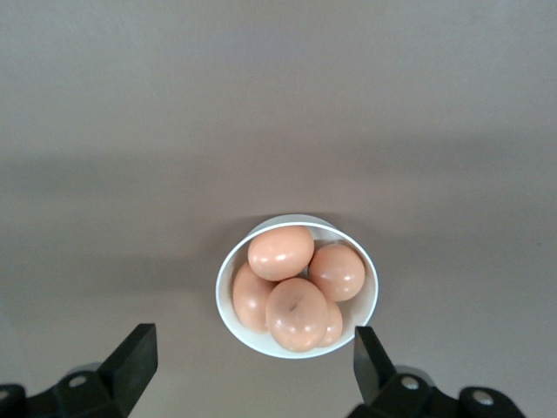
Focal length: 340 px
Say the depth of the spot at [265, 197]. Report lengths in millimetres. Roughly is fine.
266mm
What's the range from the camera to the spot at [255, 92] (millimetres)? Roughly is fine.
238mm
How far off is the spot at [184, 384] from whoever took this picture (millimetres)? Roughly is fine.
336mm
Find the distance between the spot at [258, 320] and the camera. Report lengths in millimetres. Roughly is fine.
250mm
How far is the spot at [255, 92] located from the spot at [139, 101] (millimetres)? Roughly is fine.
83mm
